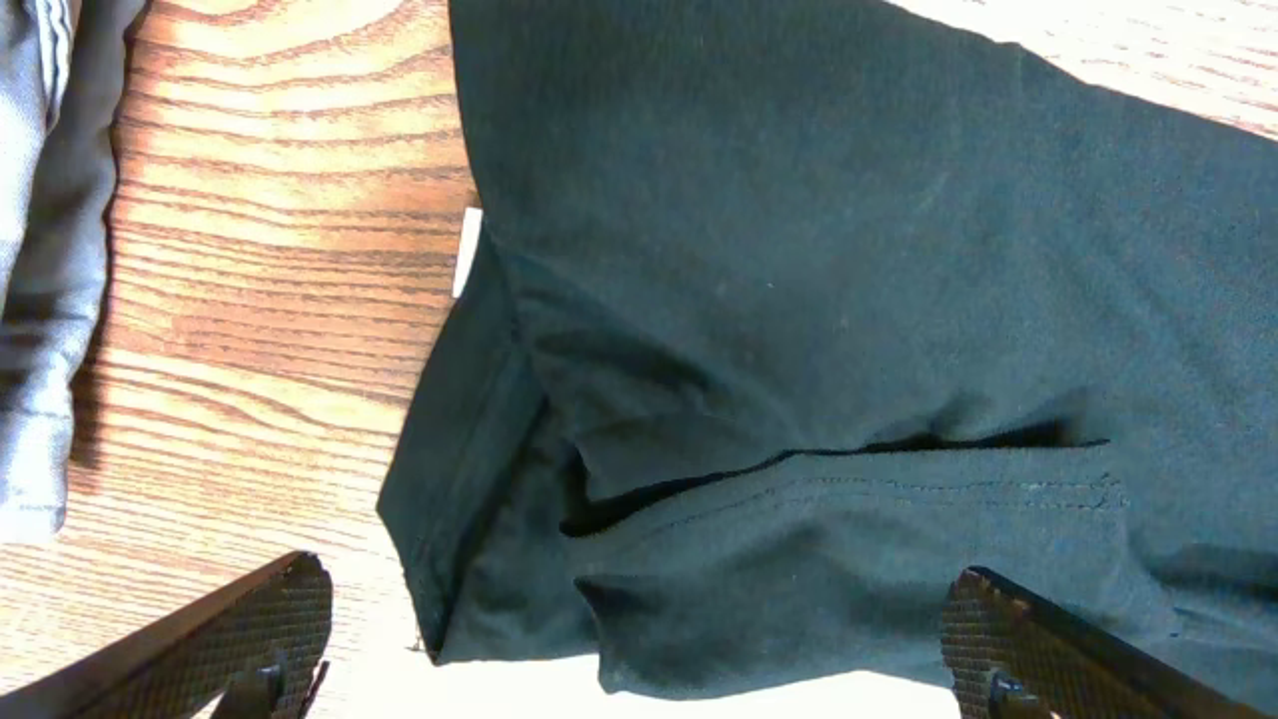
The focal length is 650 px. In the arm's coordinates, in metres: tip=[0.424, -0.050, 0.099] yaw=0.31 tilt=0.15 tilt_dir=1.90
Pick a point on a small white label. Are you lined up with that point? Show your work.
Small white label: at (468, 222)
Going straight down, the gripper lands at: (640, 385)
Offset right in the picture ~ -0.049 m
Offset up in the picture ~ 0.043 m
Picture right, in the arm's axes = (cos(yaw), sin(yaw)) = (cos(0.31), sin(0.31)) = (0.952, 0.305)
Picture up, in the arm's axes = (-sin(yaw), cos(yaw)) = (-0.305, 0.952)
Move = offset right * picture right + offset up * picture up = -0.049 * (0.952, 0.305) + 0.043 * (-0.305, 0.952) = (-0.060, 0.026) m
Target = tip + move = (0.424, -0.050) + (-0.060, 0.026) = (0.364, -0.024) m
Distance to move = sqrt((-0.060)**2 + 0.026**2) = 0.065 m
Lined up (within 0.02 m)? 0.065 >= 0.02, so no
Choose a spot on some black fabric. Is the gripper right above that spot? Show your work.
Black fabric: at (867, 352)
Going straight down, the gripper lands at: (640, 385)
Offset right in the picture ~ 0.065 m
Offset up in the picture ~ 0.009 m
Picture right, in the arm's axes = (cos(yaw), sin(yaw)) = (cos(0.31), sin(0.31)) = (0.952, 0.305)
Picture up, in the arm's axes = (-sin(yaw), cos(yaw)) = (-0.305, 0.952)
Move = offset right * picture right + offset up * picture up = 0.065 * (0.952, 0.305) + 0.009 * (-0.305, 0.952) = (0.059, 0.028) m
Target = tip + move = (0.424, -0.050) + (0.059, 0.028) = (0.483, -0.022) m
Distance to move = sqrt(0.059**2 + 0.028**2) = 0.065 m
Lined up (within 0.02 m)? 0.065 >= 0.02, so no
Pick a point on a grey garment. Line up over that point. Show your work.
Grey garment: at (60, 78)
Going straight down, the gripper lands at: (640, 385)
Offset right in the picture ~ -0.124 m
Offset up in the picture ~ 0.075 m
Picture right, in the arm's axes = (cos(yaw), sin(yaw)) = (cos(0.31), sin(0.31)) = (0.952, 0.305)
Picture up, in the arm's axes = (-sin(yaw), cos(yaw)) = (-0.305, 0.952)
Move = offset right * picture right + offset up * picture up = -0.124 * (0.952, 0.305) + 0.075 * (-0.305, 0.952) = (-0.141, 0.034) m
Target = tip + move = (0.424, -0.050) + (-0.141, 0.034) = (0.283, -0.016) m
Distance to move = sqrt((-0.141)**2 + 0.034**2) = 0.145 m
Lined up to begin with (within 0.02 m)? 0.145 >= 0.02, so no
